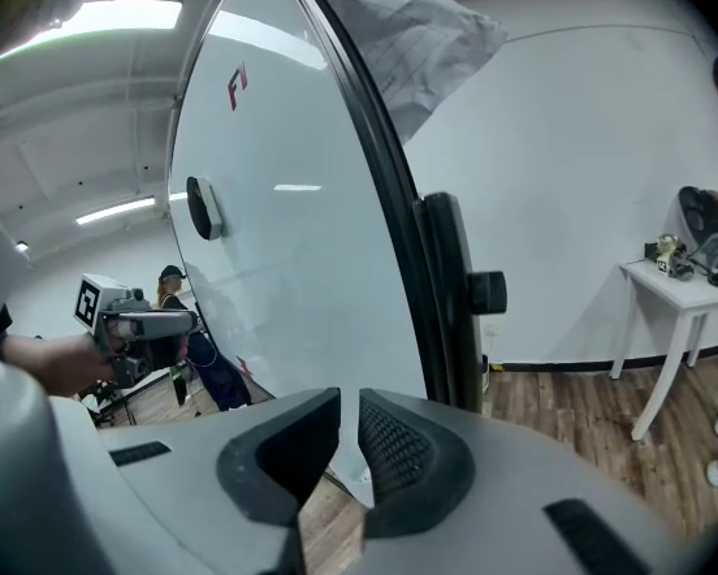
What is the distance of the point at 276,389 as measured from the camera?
415mm

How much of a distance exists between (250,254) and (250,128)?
16.3 centimetres

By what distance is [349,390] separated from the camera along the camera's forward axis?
21.0 centimetres

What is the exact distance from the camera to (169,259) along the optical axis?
2930 millimetres

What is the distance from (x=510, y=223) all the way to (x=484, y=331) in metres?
0.740

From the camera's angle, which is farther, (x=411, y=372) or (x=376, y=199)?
(x=411, y=372)

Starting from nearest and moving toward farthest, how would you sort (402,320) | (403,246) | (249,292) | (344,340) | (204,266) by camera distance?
1. (403,246)
2. (402,320)
3. (344,340)
4. (249,292)
5. (204,266)

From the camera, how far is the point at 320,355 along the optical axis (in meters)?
0.226

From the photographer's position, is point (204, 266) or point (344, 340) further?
point (204, 266)

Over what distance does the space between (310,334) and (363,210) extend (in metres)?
0.158

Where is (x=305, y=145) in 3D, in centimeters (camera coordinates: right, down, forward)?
(-4.3, -11.7, 13.8)

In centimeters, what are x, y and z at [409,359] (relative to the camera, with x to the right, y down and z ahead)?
(4.0, 5.6, 14.6)

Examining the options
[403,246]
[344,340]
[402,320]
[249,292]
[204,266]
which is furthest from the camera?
[204,266]

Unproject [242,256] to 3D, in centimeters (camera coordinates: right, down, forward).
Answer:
(-18.0, -4.9, 27.4)

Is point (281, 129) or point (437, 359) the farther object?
point (281, 129)

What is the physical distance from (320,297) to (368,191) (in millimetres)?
108

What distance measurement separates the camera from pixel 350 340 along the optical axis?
0.182 meters

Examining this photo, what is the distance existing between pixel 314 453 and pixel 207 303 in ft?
2.661

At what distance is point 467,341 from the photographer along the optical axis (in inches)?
3.99

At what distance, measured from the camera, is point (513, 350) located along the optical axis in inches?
46.15

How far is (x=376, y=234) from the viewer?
13.0cm

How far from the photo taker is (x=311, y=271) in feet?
0.605
